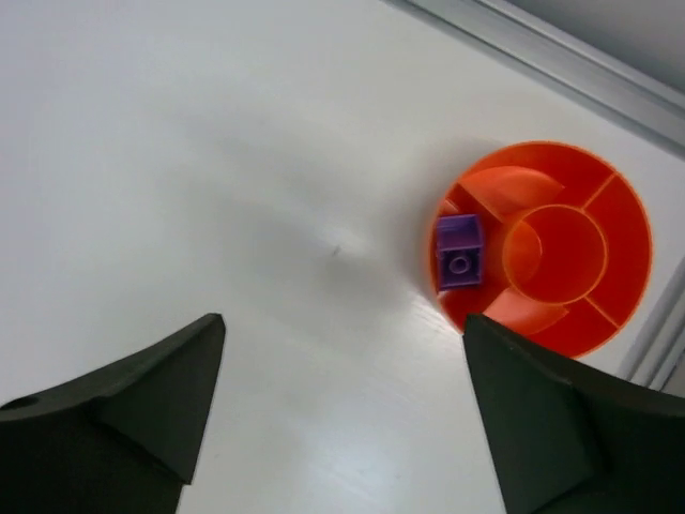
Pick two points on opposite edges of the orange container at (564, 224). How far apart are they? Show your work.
Physical size: about 14.4 cm
Edge pixels: (433, 217), (649, 270)
Size in the image = sqrt((649 - 433)^2 + (270 - 217)^2) = 222 px
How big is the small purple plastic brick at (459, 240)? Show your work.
Physical size: about 5.0 cm
Edge pixels: (458, 215), (462, 285)
Size in the image = sqrt((462 - 458)^2 + (285 - 215)^2) = 70 px
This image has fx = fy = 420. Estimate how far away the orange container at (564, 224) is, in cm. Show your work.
Depth = focal length * physical size / size in the image = 420 * 14.4 / 222 = 27.2 cm
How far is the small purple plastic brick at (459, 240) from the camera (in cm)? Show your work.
Depth = focal length * physical size / size in the image = 420 * 5.0 / 70 = 30.0 cm
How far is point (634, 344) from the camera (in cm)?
36.6
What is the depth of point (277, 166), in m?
0.376
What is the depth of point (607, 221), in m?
0.300
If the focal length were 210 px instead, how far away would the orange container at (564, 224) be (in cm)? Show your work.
Depth = focal length * physical size / size in the image = 210 * 14.4 / 222 = 13.6 cm
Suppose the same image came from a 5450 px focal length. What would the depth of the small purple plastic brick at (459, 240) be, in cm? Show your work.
Depth = focal length * physical size / size in the image = 5450 * 5.0 / 70 = 389.3 cm
